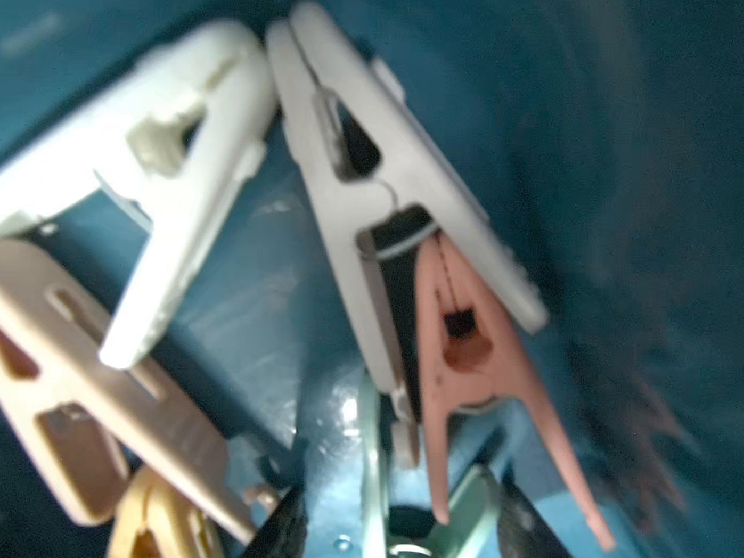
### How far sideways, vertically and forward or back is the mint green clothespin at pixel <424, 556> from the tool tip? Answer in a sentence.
That's 0.8 cm to the right, 0.7 cm down and 0.8 cm back.

